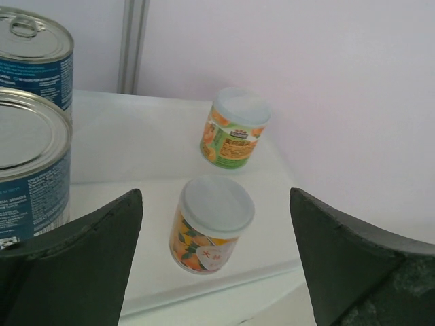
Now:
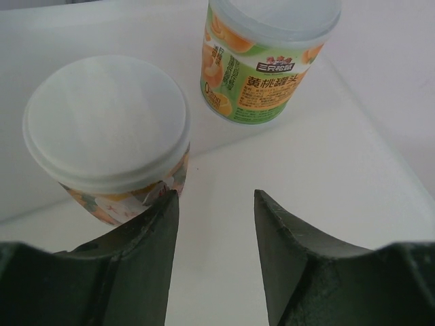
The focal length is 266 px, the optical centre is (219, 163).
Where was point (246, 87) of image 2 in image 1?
[224, 144]
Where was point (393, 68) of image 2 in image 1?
[318, 164]
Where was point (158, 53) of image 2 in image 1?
[179, 126]
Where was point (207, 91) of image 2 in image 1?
[203, 147]
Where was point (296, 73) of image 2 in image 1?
[249, 140]
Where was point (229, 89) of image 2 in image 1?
[215, 145]
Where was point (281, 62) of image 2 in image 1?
[241, 133]
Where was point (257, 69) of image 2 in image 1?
[230, 134]
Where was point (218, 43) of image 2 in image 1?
[213, 122]
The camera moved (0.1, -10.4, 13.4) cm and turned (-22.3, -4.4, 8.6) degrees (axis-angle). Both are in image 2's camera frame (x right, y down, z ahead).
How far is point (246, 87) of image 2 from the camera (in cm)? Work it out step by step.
Match in image 1: (224, 144)
Lens distortion: small
Without the rotation = (224, 144) rotated by (22.3, 4.4, -8.6) degrees = (235, 29)
Disparity in y = 29 - 87 = -58 px
Pixels from centre = 29 - 163 = -134 px
Depth = (focal length · move down - pixels from centre · move ahead) / disparity = (266 · (-10.4) - (-134) · 13.4) / (-58) = (-2766.4 - (-1795.6)) / (-58) = -970.8 / (-58) = 16.7 cm
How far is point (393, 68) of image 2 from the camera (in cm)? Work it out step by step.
Match in image 1: (318, 164)
Lens distortion: small
Without the rotation = (318, 164) rotated by (22.3, 4.4, -8.6) degrees = (343, 34)
Disparity in x = 343 - 393 = -50 px
Pixels from centre = 343 - 219 = 124 px
Depth = (focal length · move right - pixels from centre · move ahead) / disparity = (266 · 0.1 - 124 · 13.4) / (-50) = (26.6 - 1661.6) / (-50) = -1635 / (-50) = 32.7 cm
